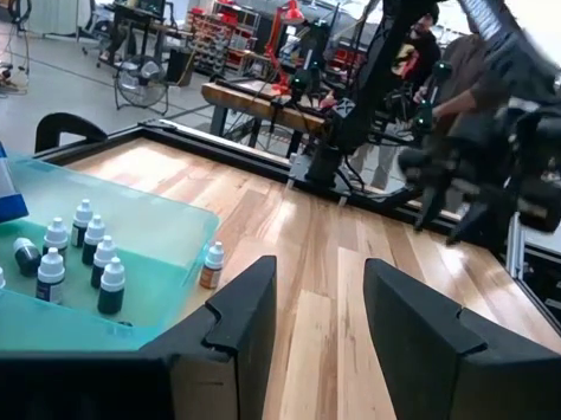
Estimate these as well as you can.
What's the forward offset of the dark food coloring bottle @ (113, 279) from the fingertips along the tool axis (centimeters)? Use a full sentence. The forward offset of the dark food coloring bottle @ (113, 279) from the gripper's fingertips along the gripper's axis is 17 cm.
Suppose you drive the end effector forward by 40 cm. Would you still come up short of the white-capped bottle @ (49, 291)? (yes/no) no
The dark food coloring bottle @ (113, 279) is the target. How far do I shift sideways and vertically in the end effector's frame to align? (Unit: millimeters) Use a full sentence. To center the dark food coloring bottle @ (113, 279) on the tool axis, the gripper moves 154 mm to the left and 100 mm down.
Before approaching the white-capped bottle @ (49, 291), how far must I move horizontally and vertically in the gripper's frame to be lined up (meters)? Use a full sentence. The sideways and vertical offset from the gripper's axis to the white-capped bottle @ (49, 291) is 0.20 m to the left and 0.11 m down.
